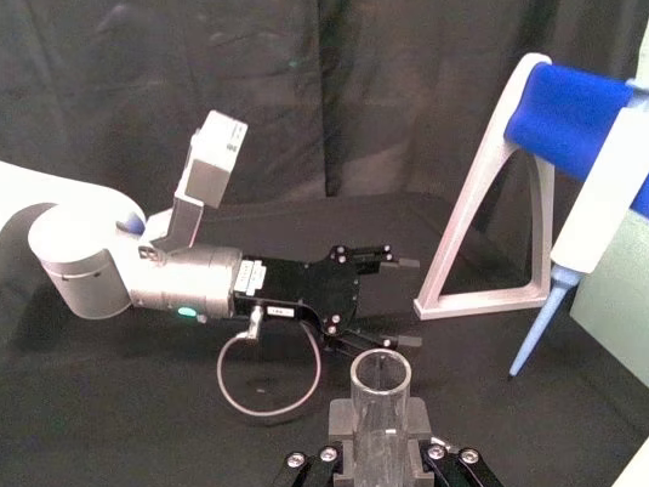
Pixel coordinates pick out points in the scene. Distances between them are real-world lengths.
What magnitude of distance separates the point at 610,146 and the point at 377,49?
1.649ft

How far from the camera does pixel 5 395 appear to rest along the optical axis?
1.409 ft

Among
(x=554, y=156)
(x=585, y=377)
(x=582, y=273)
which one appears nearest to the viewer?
(x=582, y=273)

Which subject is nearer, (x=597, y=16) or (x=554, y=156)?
(x=554, y=156)

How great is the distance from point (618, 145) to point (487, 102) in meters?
0.527

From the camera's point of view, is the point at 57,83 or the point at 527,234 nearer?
the point at 57,83

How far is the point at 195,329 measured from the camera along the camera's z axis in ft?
1.653

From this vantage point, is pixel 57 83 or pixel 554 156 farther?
pixel 57 83

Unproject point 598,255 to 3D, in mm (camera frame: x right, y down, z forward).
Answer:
(179, 8, 304)

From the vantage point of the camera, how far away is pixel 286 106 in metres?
0.727

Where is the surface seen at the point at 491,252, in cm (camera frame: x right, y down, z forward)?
(23.3, 1.2, 65.7)

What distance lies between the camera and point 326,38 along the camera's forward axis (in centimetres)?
69.7

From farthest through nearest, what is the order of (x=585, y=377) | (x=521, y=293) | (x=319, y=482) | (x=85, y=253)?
(x=521, y=293) → (x=585, y=377) → (x=85, y=253) → (x=319, y=482)

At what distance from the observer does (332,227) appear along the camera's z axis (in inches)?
28.44

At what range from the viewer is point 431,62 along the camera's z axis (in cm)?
73.4

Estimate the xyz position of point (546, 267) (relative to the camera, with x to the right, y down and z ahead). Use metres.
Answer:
(0.253, 0.028, 0.533)

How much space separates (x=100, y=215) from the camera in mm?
369

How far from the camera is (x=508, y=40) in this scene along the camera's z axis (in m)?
0.721

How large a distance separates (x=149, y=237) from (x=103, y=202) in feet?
0.242

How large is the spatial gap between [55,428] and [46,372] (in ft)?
0.250

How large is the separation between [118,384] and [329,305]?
221 millimetres

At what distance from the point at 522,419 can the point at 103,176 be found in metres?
0.664

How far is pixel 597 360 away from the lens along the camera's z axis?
0.474 meters
